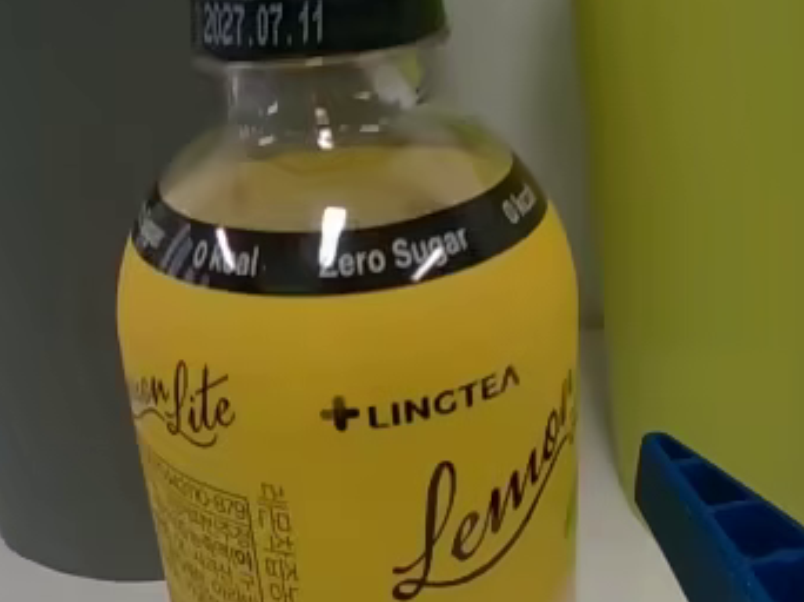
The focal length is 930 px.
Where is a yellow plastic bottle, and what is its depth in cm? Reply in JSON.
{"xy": [356, 506], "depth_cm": 10.3}
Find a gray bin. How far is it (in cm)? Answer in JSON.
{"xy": [24, 151], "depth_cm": 21.9}
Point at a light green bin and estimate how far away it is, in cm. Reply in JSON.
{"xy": [727, 83], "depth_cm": 19.8}
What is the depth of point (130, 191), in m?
0.228
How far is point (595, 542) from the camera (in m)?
0.284
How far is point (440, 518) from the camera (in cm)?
10.5
